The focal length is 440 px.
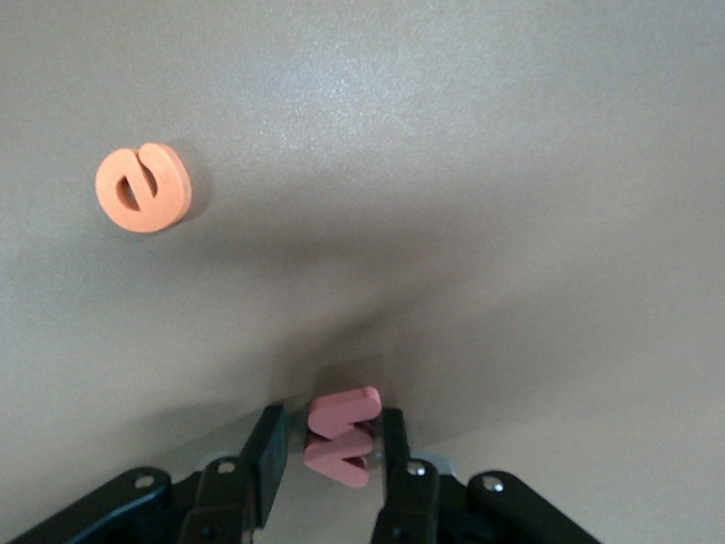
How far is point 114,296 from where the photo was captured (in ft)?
0.47

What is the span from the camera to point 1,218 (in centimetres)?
13.7

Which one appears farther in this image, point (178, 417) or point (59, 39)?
point (178, 417)

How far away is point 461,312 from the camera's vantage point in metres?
0.15

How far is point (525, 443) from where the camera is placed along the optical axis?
161 millimetres

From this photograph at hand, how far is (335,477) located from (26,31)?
16.9cm

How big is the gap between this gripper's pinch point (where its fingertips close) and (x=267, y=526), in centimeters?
4.4

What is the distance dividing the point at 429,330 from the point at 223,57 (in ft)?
0.35

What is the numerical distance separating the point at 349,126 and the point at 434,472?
0.336 ft

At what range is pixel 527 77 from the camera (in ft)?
0.44

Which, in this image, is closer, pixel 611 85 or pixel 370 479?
pixel 611 85

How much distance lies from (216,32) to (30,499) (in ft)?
0.57

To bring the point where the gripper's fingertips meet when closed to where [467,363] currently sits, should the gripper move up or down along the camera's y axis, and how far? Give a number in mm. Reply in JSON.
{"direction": "up", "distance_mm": 28}

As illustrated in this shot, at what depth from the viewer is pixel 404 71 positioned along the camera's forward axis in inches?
5.22

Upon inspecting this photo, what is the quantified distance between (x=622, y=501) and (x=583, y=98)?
0.494ft

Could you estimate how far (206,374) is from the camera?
0.494ft

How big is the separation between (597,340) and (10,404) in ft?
0.67

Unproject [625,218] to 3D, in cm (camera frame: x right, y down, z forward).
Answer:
(8.7, -1.9, 14.5)

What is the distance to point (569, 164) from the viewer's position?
14.0cm

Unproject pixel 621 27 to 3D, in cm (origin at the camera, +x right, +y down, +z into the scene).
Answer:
(7.8, -7.5, 13.2)

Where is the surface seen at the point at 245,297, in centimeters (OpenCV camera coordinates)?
(-4.0, 0.8, 14.5)

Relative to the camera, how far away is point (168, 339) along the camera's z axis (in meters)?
0.15

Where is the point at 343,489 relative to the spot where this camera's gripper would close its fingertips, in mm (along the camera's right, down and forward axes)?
(3, 20, -1)

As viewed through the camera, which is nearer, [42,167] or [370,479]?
[42,167]

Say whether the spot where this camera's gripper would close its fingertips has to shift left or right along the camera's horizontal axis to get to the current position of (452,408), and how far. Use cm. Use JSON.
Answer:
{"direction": "right", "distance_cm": 4.2}
